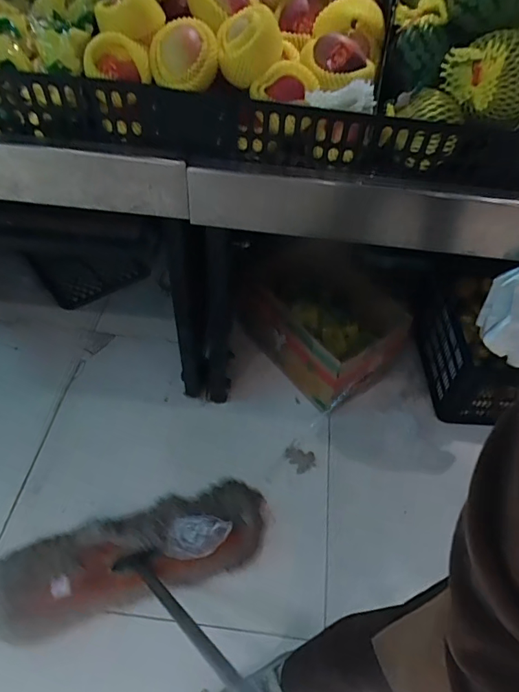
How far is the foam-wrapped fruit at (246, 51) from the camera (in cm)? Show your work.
Edges: (248, 5), (248, 88)
True size ≈ 13.3 cm
Size in pixels = 88 - 5 = 83 px
Focal length ≈ 480 px
Depth = focal length × true size / size in pixels = 480 × 13.3 / 83 = 76.9 cm
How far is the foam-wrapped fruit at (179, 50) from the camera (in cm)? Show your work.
Edges: (184, 17), (184, 91)
True size ≈ 11.6 cm
Size in pixels = 91 - 17 = 74 px
Depth = focal length × true size / size in pixels = 480 × 11.6 / 74 = 75.2 cm
